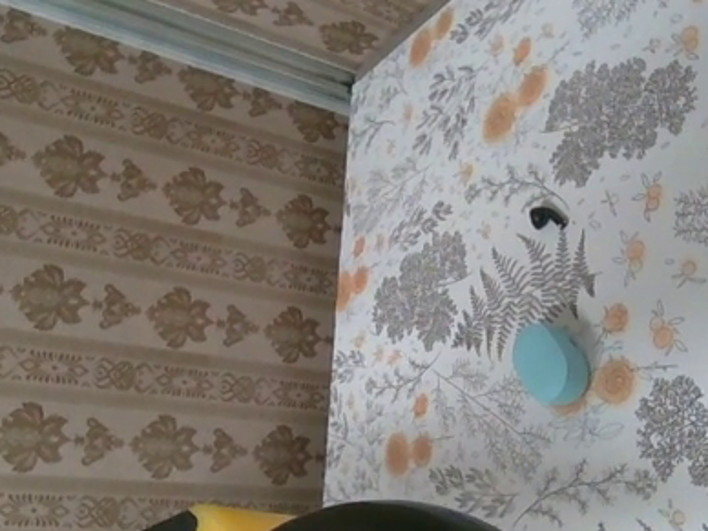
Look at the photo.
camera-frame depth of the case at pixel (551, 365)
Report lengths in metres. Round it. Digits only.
0.45

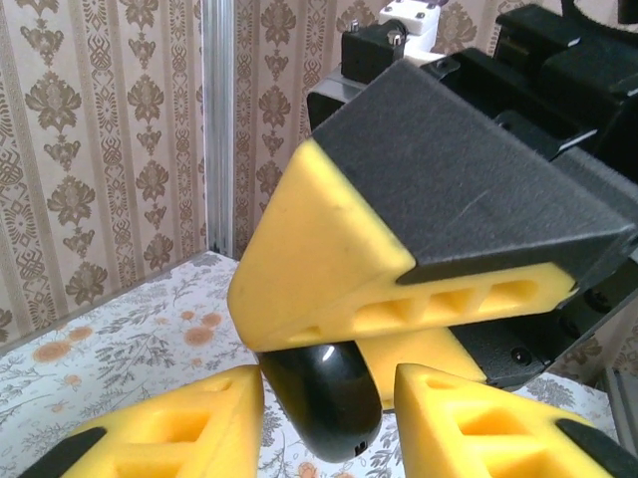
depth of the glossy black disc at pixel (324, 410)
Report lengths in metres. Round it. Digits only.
0.08

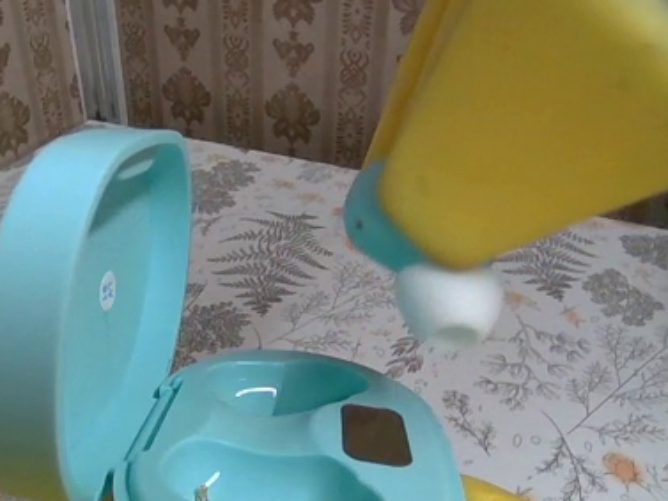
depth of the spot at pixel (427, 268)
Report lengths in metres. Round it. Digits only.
0.09

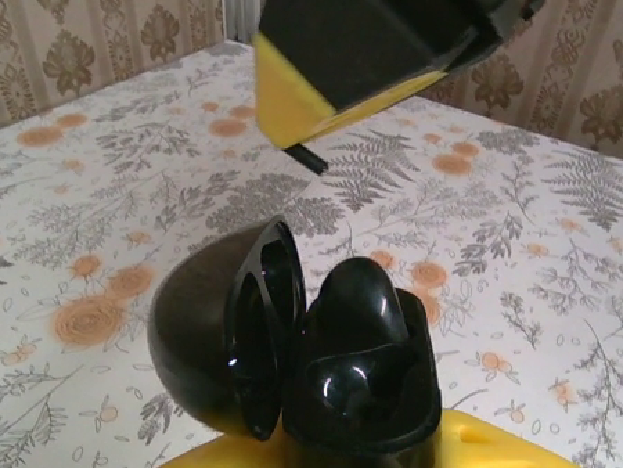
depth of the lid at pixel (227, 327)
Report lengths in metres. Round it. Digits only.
0.06

